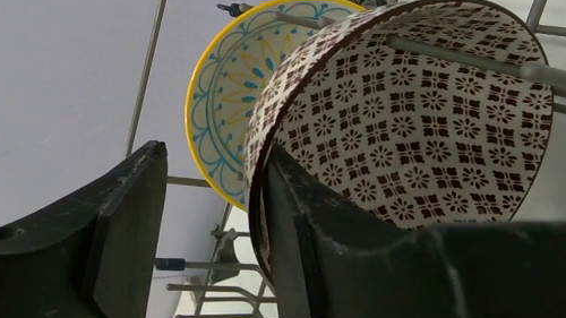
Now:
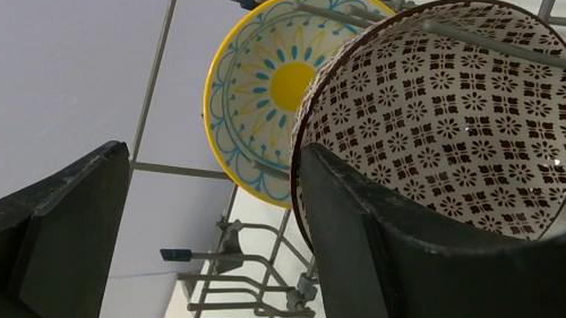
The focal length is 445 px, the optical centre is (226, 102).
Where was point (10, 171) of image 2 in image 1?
[14, 177]
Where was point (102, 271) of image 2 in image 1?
on the gripper
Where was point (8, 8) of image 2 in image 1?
[7, 17]
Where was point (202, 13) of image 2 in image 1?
[200, 18]
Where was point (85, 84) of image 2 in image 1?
[85, 90]
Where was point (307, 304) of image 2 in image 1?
hidden
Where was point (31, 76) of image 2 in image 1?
[31, 83]
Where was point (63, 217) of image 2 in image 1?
on the gripper
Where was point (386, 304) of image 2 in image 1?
on the gripper
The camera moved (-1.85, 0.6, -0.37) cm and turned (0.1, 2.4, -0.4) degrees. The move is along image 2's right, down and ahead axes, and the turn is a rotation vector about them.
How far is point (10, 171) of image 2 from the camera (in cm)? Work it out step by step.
Match in image 1: (14, 177)
Lens distortion: small
With the camera's turn undone = (14, 177) rotated by (-0.1, -2.4, 0.4) degrees = (-10, 178)
Parallax in x = -10 − 10 = -20 px
Pixels from centre = -10 − 226 = -236 px
Depth = (focal length × move right − pixels from centre × move ahead) / parallax = (445 × (-1.85) − (-236) × (-0.37)) / (-20) = (-823.25 − 87.32) / (-20) = -910.57 / (-20) = 45.5 cm
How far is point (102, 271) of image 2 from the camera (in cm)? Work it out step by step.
Match in image 1: it moves with the camera, so can't triangulate
Estimated depth ≈ 13.0 cm
